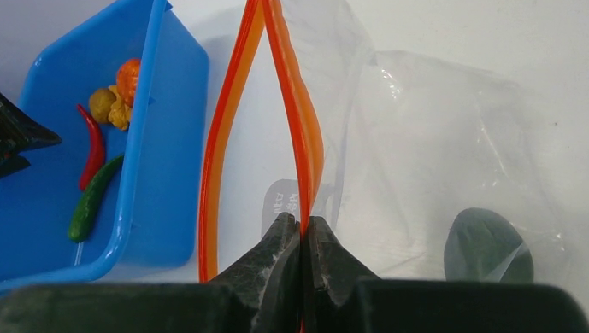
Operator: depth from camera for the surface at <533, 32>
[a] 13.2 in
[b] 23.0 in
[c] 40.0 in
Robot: [a]
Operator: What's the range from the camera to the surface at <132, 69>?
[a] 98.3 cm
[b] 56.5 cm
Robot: [b]
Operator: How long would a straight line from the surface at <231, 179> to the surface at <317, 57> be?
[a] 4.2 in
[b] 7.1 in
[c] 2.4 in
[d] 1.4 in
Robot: [b]
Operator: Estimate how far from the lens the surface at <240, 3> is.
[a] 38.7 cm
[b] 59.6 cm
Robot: [b]
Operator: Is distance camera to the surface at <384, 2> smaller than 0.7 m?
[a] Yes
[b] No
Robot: [a]
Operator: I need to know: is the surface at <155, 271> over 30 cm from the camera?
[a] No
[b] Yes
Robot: [b]
